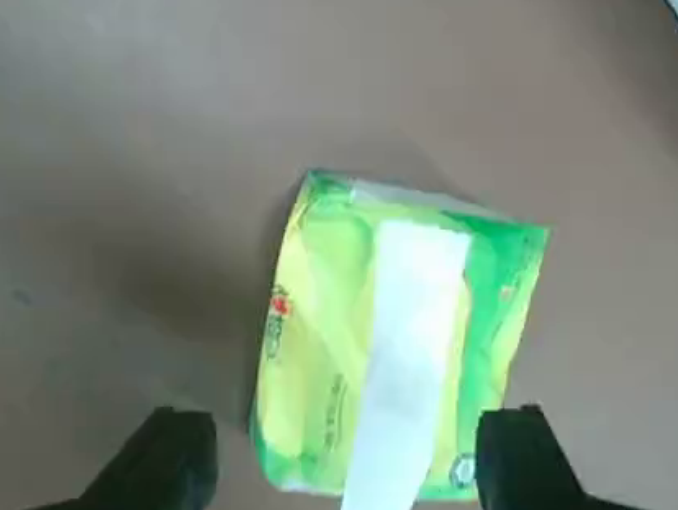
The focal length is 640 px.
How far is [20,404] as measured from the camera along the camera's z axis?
0.281 m

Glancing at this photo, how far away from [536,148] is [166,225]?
187 millimetres

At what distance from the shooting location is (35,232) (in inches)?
10.58

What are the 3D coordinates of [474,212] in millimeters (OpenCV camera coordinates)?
(58, -18, 269)

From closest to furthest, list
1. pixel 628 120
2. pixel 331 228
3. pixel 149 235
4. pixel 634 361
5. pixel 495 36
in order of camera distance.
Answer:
pixel 331 228 → pixel 149 235 → pixel 495 36 → pixel 628 120 → pixel 634 361

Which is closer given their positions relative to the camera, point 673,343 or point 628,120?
point 628,120

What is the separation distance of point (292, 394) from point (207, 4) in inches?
6.56

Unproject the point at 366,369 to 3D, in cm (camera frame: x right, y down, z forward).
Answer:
(1.1, 4.5, 25.5)

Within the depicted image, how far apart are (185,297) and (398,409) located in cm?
10.7

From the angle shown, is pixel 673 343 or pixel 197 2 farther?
pixel 673 343

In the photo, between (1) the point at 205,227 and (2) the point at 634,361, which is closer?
(1) the point at 205,227

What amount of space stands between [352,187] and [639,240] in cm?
19.4

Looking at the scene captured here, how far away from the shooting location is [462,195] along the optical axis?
0.317 meters

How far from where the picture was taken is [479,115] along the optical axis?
31.0 centimetres

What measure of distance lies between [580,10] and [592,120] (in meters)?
0.057

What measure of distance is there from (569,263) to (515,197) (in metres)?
0.052

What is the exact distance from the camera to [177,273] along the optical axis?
0.287 meters

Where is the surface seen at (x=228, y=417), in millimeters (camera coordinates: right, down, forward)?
(-51, 76, 307)

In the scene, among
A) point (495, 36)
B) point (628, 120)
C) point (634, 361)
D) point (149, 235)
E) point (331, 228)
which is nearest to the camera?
point (331, 228)

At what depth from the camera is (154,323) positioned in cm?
28.9

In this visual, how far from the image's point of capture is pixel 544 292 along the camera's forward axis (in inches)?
13.43

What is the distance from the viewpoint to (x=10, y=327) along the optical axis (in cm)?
27.4

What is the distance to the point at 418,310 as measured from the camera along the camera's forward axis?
25.0 cm
